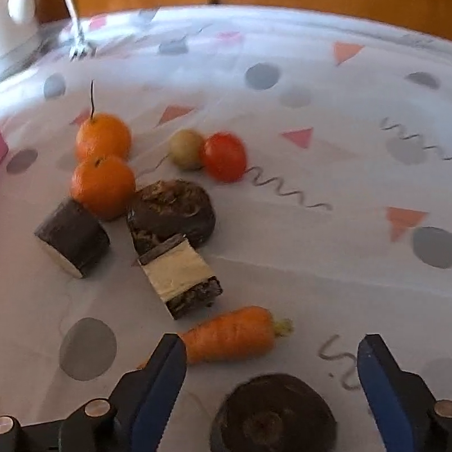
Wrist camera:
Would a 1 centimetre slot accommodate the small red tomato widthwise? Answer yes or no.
no
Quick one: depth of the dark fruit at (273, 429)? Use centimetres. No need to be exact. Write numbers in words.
eleven centimetres
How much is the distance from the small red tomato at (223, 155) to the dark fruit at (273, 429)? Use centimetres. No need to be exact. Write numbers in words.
fifteen centimetres
